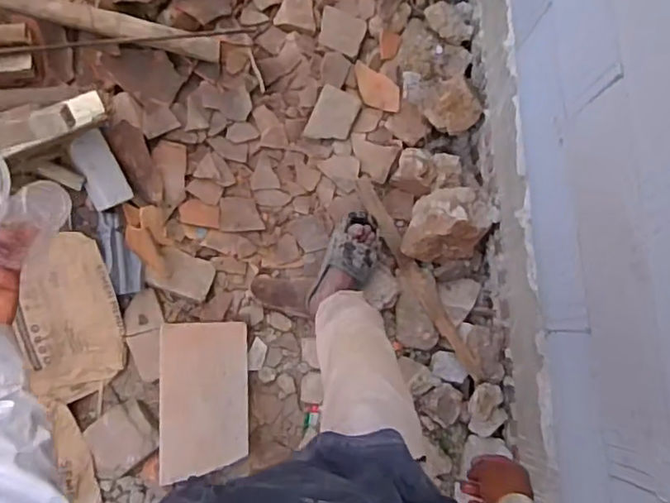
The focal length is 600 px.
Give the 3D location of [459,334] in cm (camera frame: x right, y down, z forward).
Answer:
(30.7, 20.4, 148.0)

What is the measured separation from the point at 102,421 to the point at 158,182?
1.921ft

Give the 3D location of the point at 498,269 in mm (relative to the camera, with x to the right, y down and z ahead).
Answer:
(413, 45, 1516)

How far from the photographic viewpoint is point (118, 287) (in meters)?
1.469

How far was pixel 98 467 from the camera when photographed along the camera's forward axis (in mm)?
1422

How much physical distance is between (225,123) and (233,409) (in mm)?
715

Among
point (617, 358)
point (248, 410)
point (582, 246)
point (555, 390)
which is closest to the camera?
point (617, 358)

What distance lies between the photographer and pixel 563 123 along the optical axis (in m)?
1.104

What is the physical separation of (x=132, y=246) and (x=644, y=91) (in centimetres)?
115.7

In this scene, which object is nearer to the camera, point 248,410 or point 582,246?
point 582,246

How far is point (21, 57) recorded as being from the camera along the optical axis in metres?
1.345

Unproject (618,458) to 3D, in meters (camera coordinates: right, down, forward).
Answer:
(0.444, 0.324, 0.942)

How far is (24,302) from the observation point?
138.8cm

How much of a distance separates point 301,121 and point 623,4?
849 millimetres

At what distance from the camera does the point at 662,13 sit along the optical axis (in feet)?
2.598

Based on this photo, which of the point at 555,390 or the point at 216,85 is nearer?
the point at 555,390

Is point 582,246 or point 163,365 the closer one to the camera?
point 582,246

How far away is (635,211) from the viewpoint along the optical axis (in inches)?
34.38

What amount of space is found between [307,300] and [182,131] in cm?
53.6

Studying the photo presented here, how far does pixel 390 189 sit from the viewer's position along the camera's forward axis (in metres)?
1.658

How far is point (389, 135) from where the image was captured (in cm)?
157.5

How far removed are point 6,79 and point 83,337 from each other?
2.043ft

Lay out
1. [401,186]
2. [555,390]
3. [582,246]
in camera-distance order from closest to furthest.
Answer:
[582,246]
[555,390]
[401,186]
